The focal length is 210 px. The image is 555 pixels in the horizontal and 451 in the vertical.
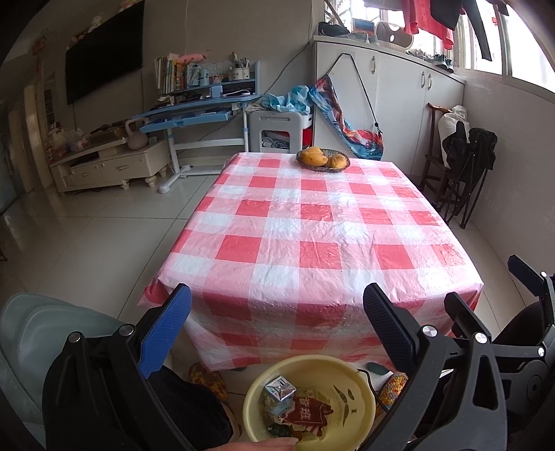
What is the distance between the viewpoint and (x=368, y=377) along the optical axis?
0.465m

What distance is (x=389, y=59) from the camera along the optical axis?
916mm

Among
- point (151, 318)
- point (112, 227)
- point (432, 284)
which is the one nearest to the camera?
point (151, 318)

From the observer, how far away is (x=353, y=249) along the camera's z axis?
300 mm

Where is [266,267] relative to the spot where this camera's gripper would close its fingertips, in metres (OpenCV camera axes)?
(-0.012, 0.020, 0.141)

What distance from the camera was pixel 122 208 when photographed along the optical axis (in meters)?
1.226

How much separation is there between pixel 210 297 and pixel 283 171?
1.218 ft

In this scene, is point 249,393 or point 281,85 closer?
point 249,393

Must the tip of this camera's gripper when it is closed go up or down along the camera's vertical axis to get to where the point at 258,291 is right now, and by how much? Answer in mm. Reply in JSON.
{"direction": "down", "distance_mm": 42}

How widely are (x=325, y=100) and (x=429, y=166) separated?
0.923 m

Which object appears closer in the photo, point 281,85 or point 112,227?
point 112,227

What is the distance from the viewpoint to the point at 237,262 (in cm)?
27.9

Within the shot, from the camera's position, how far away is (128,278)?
2.499ft

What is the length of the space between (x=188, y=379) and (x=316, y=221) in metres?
0.542

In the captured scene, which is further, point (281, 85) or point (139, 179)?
point (139, 179)

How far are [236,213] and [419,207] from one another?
15.17 inches

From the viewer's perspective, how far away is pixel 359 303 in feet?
0.744

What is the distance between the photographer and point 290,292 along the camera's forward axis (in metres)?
0.240

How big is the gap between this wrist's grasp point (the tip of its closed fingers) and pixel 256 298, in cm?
11.9

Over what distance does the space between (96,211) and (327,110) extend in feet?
5.933

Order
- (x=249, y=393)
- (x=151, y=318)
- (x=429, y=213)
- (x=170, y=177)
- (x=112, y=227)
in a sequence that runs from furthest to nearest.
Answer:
(x=170, y=177) > (x=112, y=227) > (x=429, y=213) > (x=249, y=393) > (x=151, y=318)

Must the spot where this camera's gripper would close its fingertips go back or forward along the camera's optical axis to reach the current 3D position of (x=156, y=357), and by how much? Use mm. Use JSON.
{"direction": "back", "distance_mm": 69}

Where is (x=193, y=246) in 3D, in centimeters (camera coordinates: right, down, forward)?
(-12.3, 3.1, 30.1)

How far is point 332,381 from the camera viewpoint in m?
0.349

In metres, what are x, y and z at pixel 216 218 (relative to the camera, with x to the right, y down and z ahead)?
(-0.103, -0.013, 0.361)

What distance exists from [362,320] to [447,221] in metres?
1.286

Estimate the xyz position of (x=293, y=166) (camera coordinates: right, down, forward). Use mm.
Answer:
(47, -155, 548)
